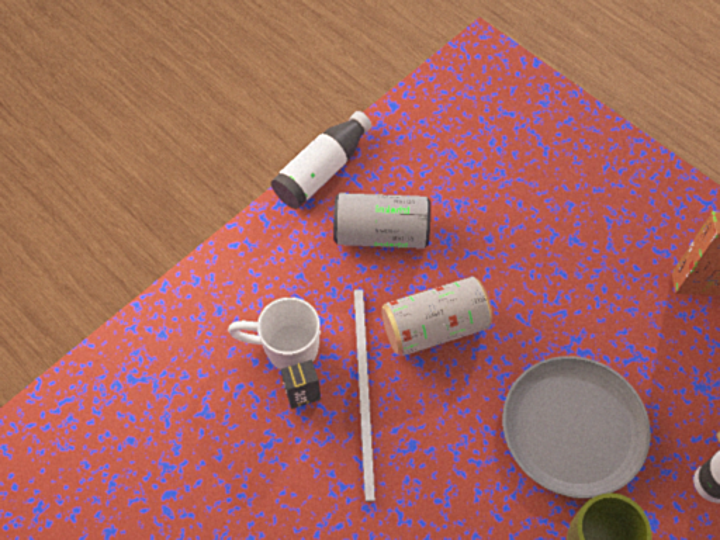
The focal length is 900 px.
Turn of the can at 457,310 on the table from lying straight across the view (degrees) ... 19
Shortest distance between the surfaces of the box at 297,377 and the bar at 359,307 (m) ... 0.05
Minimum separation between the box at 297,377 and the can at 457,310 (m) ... 0.10
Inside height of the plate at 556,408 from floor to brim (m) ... 0.01
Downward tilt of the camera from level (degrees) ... 62
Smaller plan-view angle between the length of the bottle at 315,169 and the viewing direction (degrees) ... 41
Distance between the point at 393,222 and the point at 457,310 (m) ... 0.14
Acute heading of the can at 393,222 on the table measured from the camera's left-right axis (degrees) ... 3
